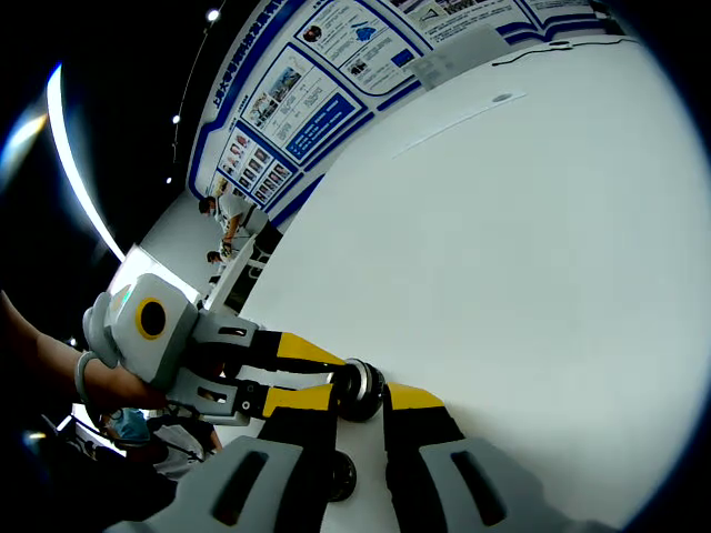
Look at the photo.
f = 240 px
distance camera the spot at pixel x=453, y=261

Around 16.7 cm.

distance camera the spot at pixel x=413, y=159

Around 34.5 cm.

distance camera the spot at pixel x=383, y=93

Around 162.2 cm.

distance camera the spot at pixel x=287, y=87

Around 171.1 cm.

